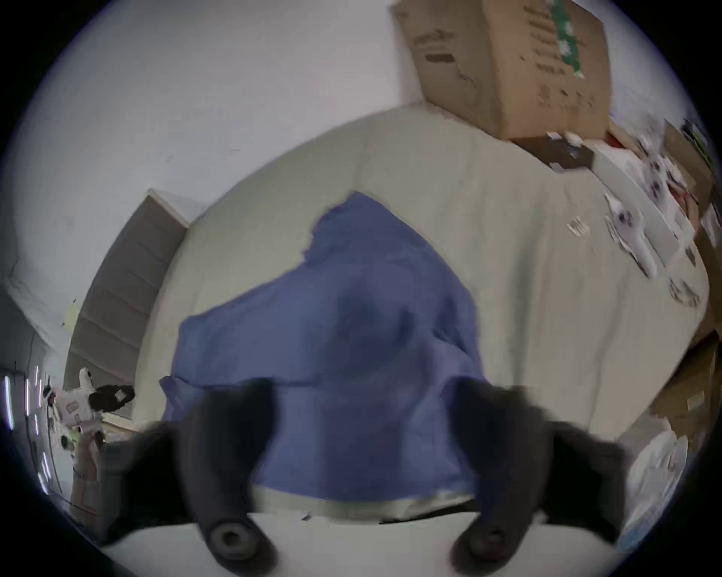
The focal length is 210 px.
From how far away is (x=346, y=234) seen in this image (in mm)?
349

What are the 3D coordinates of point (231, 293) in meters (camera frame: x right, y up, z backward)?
(-0.295, -0.010, -0.429)

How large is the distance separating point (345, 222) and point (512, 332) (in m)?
0.315

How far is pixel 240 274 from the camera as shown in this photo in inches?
17.62

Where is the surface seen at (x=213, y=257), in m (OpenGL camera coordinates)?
(-0.469, 0.099, -0.571)

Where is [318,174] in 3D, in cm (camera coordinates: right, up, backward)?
(-12.1, 33.0, -55.1)

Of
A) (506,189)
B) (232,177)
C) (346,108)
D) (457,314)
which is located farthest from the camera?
(232,177)

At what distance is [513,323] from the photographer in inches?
8.09

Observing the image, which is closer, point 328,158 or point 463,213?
point 463,213

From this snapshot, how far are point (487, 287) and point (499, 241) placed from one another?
0.261 ft

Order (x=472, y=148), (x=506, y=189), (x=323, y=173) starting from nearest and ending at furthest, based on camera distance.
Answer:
(x=506, y=189) → (x=472, y=148) → (x=323, y=173)

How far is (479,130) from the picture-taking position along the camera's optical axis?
425mm

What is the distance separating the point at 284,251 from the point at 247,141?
0.810 meters

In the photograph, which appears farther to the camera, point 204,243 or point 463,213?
point 204,243

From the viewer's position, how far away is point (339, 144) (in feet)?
2.084

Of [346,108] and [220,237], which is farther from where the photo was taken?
[346,108]

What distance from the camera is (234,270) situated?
0.471 metres

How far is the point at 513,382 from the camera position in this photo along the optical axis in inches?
6.96

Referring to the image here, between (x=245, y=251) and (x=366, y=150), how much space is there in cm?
43.8

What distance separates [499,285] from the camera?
0.234 meters

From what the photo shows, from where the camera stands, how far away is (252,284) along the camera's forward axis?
1.344 feet

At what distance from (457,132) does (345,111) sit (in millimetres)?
578

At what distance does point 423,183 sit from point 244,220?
0.545 m
